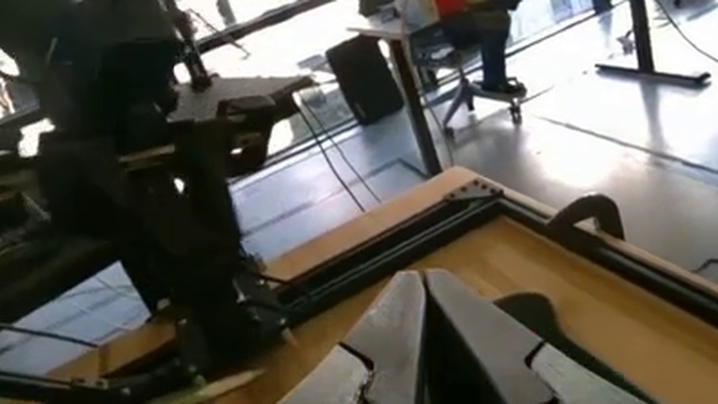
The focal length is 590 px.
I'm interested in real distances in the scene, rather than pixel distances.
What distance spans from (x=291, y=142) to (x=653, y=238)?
236.3 cm

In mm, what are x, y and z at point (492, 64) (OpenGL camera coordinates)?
(736, 761, -3197)

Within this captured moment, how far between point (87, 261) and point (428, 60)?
2.723 meters

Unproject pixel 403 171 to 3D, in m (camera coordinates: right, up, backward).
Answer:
(0.228, 0.158, -2.976)

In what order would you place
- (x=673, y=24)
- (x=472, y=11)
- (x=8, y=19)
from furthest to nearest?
1. (x=673, y=24)
2. (x=472, y=11)
3. (x=8, y=19)

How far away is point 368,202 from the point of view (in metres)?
2.784

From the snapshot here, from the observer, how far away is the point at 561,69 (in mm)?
3514

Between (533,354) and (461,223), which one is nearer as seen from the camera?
(533,354)

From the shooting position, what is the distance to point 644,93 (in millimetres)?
2910

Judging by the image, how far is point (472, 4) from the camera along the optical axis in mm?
2257

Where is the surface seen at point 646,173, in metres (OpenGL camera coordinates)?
(1.132, 0.115, -2.269)

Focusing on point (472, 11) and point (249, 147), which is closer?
point (249, 147)

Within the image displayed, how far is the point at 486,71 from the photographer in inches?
127.56

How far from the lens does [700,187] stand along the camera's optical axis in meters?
2.065

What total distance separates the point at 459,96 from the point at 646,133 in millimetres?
1064

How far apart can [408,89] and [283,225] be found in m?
0.895

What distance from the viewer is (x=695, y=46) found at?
10.357ft

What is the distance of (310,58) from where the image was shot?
363.2 cm

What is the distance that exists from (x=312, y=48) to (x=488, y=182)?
301.1 centimetres

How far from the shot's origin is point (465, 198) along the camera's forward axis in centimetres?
77.2

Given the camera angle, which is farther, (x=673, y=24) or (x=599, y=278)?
(x=673, y=24)

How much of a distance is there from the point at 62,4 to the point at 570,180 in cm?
234.1

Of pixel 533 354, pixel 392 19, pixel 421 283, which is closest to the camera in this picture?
pixel 533 354
